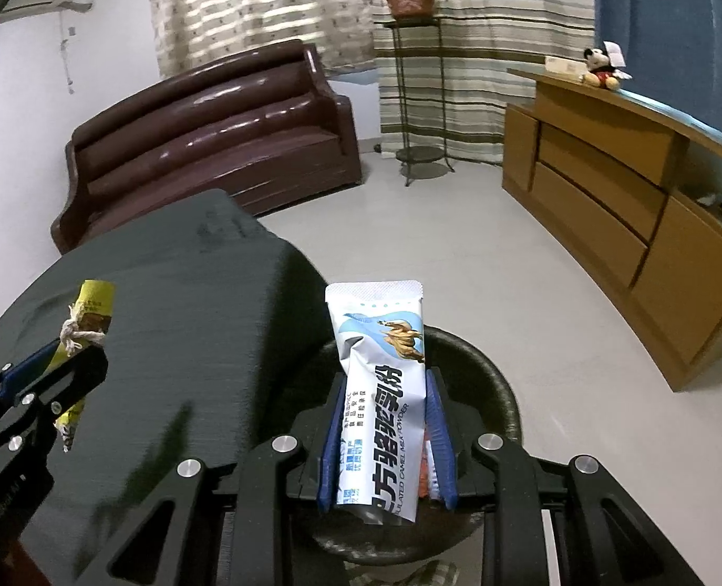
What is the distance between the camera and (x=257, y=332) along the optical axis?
22.1 cm

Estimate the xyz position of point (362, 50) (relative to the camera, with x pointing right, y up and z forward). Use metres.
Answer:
(-0.025, 1.601, 1.688)

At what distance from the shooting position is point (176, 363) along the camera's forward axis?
20.9cm

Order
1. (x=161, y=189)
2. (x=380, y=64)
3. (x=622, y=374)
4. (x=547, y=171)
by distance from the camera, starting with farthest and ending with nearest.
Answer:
(x=380, y=64)
(x=161, y=189)
(x=547, y=171)
(x=622, y=374)

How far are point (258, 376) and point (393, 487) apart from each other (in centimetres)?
14.4

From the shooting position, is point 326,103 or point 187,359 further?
point 326,103

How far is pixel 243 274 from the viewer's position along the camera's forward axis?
275 mm

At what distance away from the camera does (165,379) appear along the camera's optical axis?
19.9 cm

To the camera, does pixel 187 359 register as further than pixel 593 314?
No

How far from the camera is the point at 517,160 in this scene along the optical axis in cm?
128.3

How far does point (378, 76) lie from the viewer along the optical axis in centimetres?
178.3

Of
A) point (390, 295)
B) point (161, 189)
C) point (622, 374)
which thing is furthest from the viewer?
point (161, 189)

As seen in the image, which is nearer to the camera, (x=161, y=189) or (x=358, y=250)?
(x=358, y=250)

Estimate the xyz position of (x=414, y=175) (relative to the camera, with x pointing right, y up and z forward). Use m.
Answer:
(0.299, 0.684, 1.762)

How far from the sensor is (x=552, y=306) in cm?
92.7

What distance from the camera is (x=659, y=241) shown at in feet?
1.92

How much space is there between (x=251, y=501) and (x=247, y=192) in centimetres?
172.6

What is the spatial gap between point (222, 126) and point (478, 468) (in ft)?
7.08

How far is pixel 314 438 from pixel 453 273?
3.643ft

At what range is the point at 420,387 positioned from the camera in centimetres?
10.6

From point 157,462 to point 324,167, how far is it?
5.551 feet

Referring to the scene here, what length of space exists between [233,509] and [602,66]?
138.6 cm

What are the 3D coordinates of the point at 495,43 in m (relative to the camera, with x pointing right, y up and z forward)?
(0.692, 1.381, 1.251)
